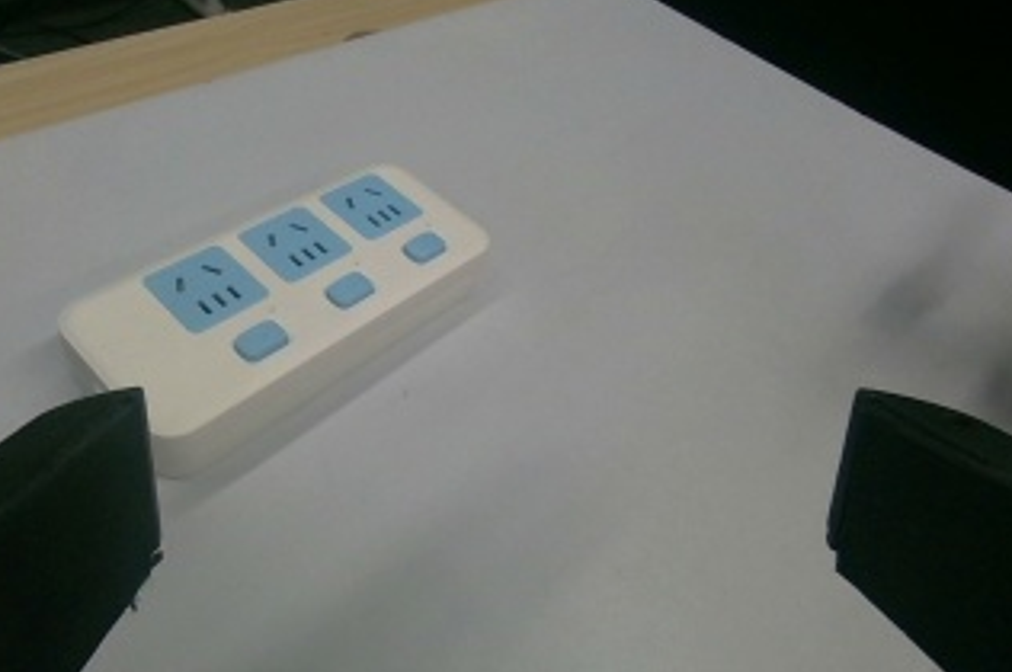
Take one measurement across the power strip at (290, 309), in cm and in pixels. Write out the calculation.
True span ≈ 7.5 cm
Edges: (235, 227), (338, 381)
Span in pixels = √((338 − 235)² + (381 − 227)²) = 185 px
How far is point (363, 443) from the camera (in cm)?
26.4
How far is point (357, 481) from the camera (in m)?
0.254
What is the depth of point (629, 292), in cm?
34.4
